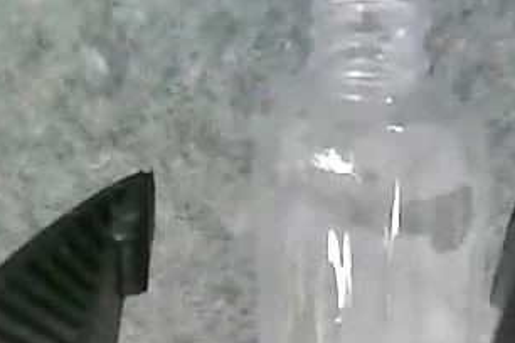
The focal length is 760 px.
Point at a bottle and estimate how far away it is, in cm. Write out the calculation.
Location: (372, 172)
Edges: (258, 231), (487, 231)
Size in the image = 487 - 258 = 229 px
True size ≈ 5.1 cm
Distance from the camera = focal length * true size / size in the image = 760 * 5.1 / 229 = 16.9 cm
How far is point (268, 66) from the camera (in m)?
0.15
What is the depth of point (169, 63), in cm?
15.0
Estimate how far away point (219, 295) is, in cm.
17.0
